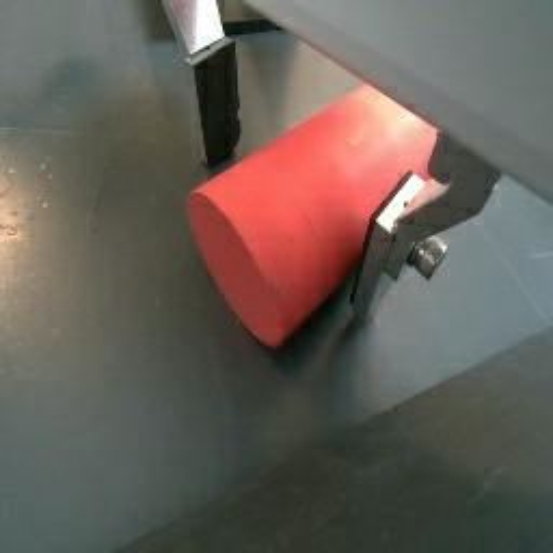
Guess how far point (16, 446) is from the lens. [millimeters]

I'd say 103 mm.

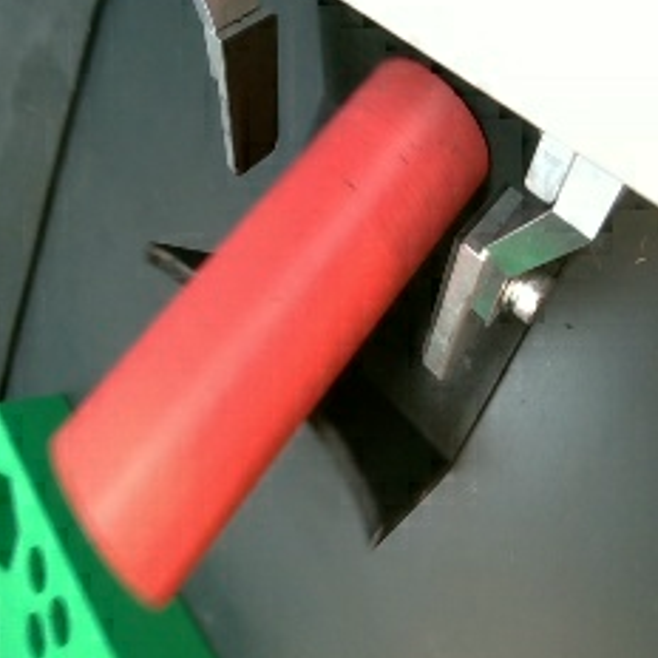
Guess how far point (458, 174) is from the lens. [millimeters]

I'd say 150 mm.

